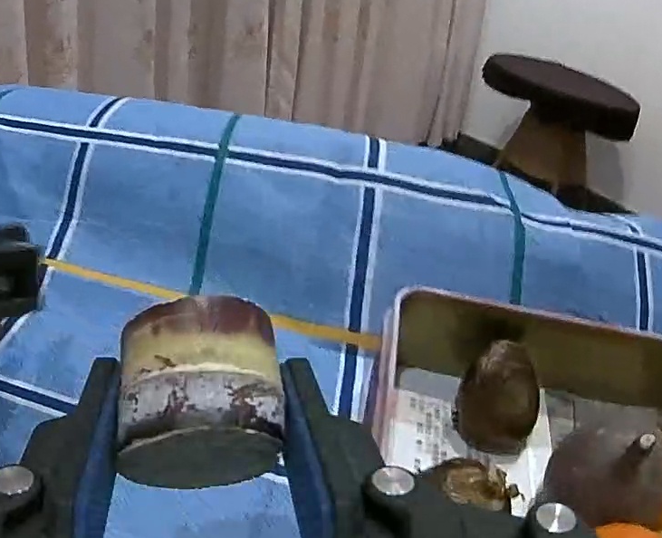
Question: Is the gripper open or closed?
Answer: Closed around an object

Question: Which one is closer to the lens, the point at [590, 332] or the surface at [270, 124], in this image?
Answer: the point at [590, 332]

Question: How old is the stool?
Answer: I can't tell the stool's age from a photo.

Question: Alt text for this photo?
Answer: A gripper holds a short cylindrical object above a blue checked cloth, beside an open box of brown items.

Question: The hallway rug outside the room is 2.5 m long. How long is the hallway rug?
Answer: 2.5 m

